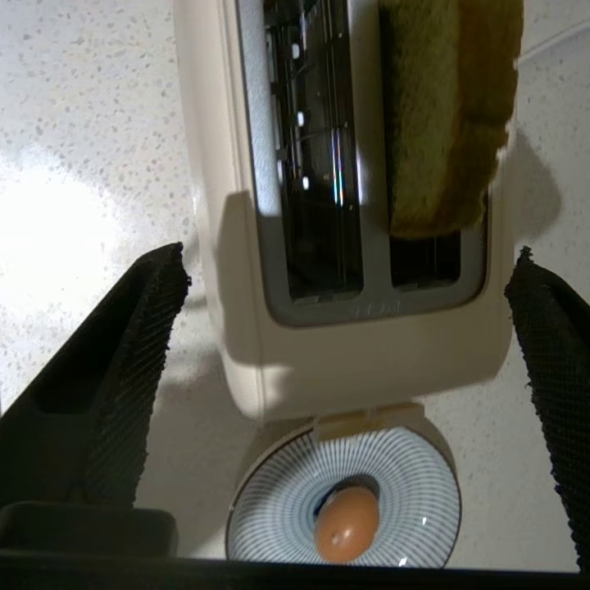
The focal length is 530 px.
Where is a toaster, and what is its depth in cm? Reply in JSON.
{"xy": [362, 316], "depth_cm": 20.3}
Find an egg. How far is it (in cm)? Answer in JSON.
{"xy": [347, 519], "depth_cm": 39.0}
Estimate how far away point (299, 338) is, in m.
0.199
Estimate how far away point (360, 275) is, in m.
0.200
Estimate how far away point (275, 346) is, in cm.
19.9
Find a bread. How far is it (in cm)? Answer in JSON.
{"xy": [449, 38], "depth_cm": 15.4}
